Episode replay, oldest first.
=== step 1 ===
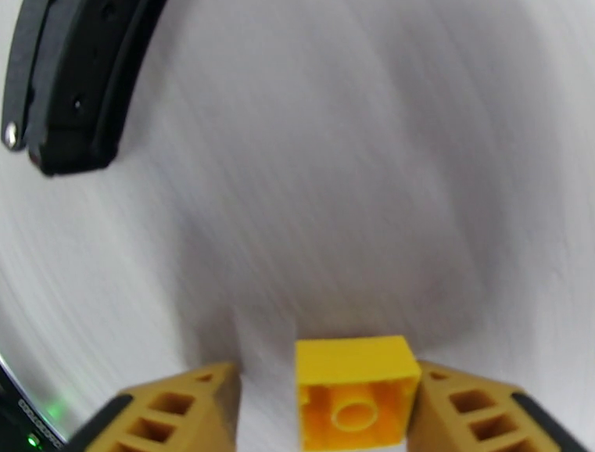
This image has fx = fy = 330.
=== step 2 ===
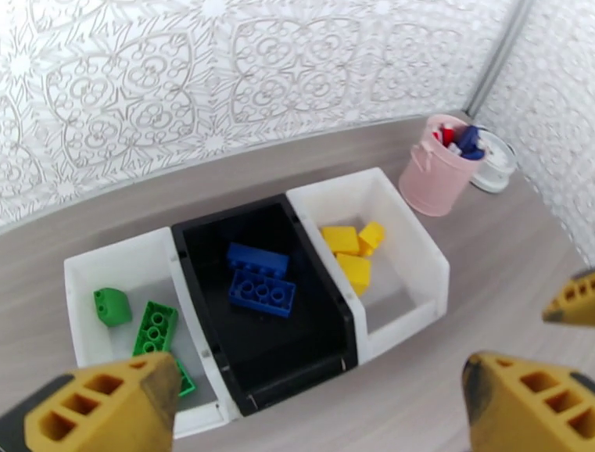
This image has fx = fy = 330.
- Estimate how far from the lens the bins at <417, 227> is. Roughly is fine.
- 33 centimetres.
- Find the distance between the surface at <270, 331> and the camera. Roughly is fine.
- 33 centimetres.
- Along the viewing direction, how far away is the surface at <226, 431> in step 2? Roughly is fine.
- 26 centimetres.
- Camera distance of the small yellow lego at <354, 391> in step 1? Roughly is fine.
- 7 centimetres.
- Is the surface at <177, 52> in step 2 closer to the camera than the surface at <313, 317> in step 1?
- No.
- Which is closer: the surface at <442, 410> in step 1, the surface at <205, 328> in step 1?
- The surface at <442, 410> in step 1.
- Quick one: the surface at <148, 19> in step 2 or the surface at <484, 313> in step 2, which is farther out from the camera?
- The surface at <484, 313> in step 2.
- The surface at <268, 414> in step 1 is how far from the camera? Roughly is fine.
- 10 centimetres.
